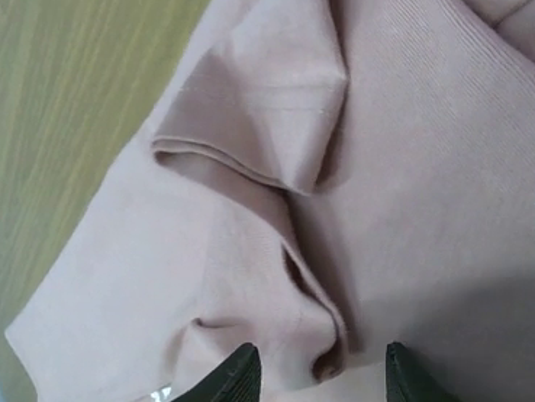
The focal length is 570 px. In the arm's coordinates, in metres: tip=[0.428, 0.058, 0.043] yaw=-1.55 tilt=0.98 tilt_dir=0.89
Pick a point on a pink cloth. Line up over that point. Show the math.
Pink cloth: at (434, 140)
Spot straight below the gripper: (361, 340)
Error right in the image ≈ 0.025 m
Error up in the image ≈ 0.054 m
Image right, in the arm's axes = (cos(yaw), sin(yaw)) = (cos(-1.55), sin(-1.55)) = (0.021, -1.000)
Image up, in the arm's axes = (-sin(yaw), cos(yaw)) = (1.000, 0.021)
Move = error right × image right + error up × image up = 0.025 × (0.021, -1.000) + 0.054 × (1.000, 0.021) = (0.055, -0.024) m
New position = tip + move = (0.428, 0.058) + (0.055, -0.024) = (0.483, 0.034) m
Length of the move = √(0.055² + (-0.024)²) = 0.060 m
Lined up before moving (within 0.02 m)? 0.060 ≥ 0.02, so no
